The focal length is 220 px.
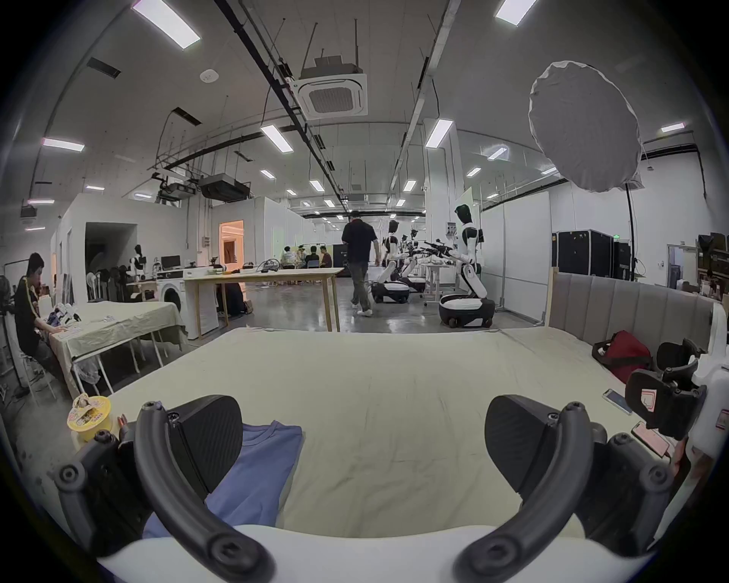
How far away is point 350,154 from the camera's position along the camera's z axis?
22.177ft

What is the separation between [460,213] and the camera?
245.1 centimetres

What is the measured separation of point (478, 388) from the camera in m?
0.580

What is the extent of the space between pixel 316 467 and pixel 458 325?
248.6cm

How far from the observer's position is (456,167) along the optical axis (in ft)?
17.113

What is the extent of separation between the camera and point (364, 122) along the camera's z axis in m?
5.166

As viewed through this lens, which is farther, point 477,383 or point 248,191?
point 248,191

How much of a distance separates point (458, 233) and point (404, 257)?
1392 millimetres

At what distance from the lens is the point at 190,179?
466.4cm

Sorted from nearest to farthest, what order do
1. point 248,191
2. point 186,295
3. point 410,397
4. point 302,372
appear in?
point 410,397, point 302,372, point 186,295, point 248,191

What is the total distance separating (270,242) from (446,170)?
19.651 ft

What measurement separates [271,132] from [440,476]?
486.9 cm

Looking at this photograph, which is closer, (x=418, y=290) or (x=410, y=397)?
(x=410, y=397)

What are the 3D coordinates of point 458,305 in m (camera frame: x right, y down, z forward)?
(1.127, 0.157, 2.447)

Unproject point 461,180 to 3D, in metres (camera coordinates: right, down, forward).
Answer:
(2.779, -3.218, 5.260)

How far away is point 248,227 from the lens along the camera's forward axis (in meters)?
6.327

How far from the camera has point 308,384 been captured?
25.77 inches

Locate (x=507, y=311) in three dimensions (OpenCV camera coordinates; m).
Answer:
(2.318, 0.312, 3.029)

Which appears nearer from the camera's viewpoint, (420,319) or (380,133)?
(420,319)

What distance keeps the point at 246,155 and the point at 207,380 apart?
28.141 ft

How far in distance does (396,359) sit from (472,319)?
194.3 centimetres

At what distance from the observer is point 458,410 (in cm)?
49.5

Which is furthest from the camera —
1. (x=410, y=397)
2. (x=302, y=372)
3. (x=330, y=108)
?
(x=330, y=108)
